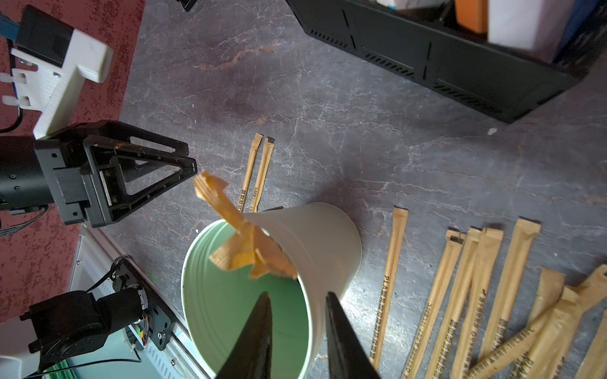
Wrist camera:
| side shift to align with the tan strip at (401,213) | 11.0 cm right |
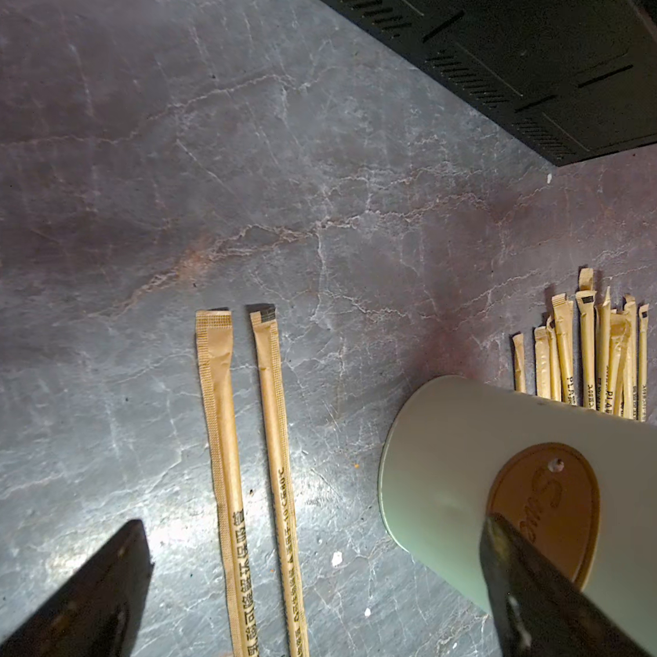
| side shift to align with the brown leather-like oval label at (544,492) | 9.0 cm right |
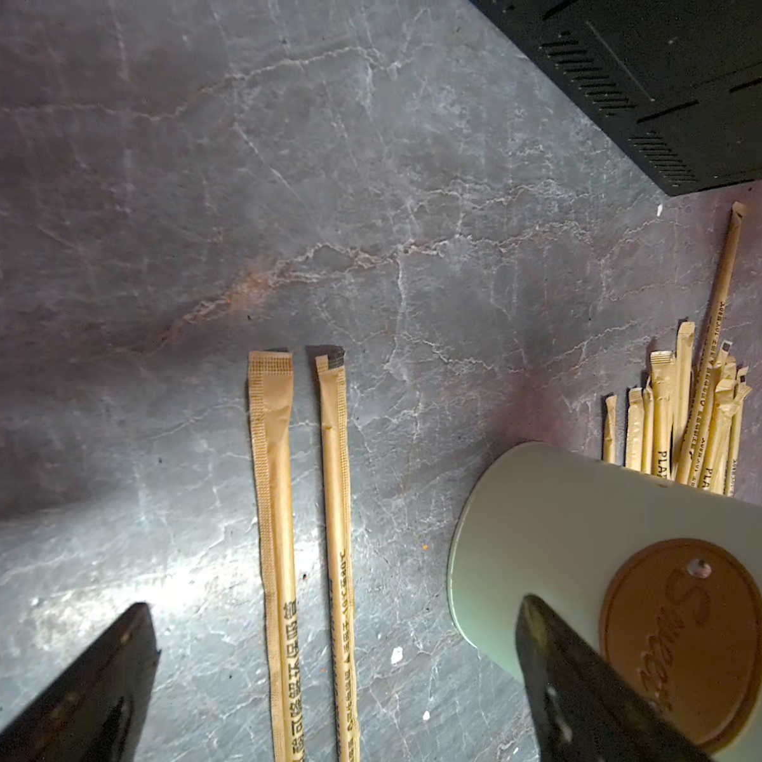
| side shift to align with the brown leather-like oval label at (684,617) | 10.6 cm right |
